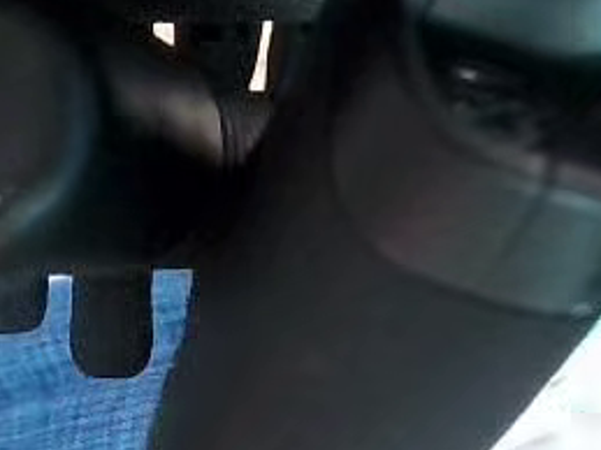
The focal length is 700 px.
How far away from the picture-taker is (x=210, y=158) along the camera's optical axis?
83mm

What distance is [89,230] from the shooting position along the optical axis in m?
0.065

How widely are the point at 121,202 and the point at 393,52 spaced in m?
0.030

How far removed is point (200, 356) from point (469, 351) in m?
0.025

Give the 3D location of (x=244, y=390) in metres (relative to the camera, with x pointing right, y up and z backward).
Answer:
(-0.005, -0.015, -0.063)

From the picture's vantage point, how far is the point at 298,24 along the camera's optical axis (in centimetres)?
10.2

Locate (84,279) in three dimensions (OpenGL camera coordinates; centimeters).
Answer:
(-3.9, -1.0, -12.1)

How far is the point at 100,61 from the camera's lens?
6.3cm

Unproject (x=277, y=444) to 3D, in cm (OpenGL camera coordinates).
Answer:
(-0.2, -2.0, -6.4)

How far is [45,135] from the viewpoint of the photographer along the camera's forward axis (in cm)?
5.9

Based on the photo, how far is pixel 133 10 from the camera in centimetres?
9.2

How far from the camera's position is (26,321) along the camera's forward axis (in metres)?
0.131

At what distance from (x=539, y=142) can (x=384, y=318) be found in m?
0.016

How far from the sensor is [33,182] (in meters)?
0.059

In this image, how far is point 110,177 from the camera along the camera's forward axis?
6.4cm

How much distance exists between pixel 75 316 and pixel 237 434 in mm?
71
